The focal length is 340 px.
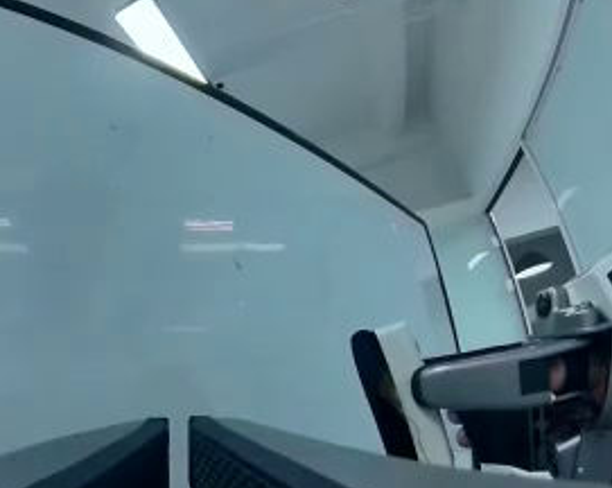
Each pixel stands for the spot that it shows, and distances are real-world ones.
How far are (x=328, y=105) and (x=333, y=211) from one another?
8.173ft

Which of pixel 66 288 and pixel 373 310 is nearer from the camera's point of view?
pixel 66 288

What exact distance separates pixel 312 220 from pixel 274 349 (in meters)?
0.227

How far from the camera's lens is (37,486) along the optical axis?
0.153 ft

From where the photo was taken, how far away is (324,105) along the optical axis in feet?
9.223

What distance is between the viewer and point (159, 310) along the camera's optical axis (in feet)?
0.858

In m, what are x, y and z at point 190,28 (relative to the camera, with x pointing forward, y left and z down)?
(1.867, 0.625, -1.372)

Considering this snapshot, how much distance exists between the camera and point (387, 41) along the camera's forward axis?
2.383m

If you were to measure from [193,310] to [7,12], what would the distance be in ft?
1.252

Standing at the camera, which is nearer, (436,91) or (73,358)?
(73,358)

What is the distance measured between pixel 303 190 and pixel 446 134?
3.096 m

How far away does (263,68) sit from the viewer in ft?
7.632

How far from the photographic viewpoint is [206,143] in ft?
1.307

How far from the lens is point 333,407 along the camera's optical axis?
40.4 cm

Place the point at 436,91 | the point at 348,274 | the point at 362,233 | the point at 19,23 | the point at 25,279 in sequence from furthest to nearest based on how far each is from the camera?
1. the point at 436,91
2. the point at 362,233
3. the point at 348,274
4. the point at 19,23
5. the point at 25,279

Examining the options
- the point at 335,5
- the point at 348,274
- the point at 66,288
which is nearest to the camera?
the point at 66,288

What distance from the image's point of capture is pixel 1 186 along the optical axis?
18.3cm

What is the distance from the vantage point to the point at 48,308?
0.611ft

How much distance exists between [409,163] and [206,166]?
10.556ft

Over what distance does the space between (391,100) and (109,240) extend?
3087 millimetres

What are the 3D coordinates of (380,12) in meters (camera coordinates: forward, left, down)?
(2.145, -0.579, -1.506)

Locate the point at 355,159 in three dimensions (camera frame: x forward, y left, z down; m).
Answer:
(3.547, -0.515, -0.843)

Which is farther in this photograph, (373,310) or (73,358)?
(373,310)
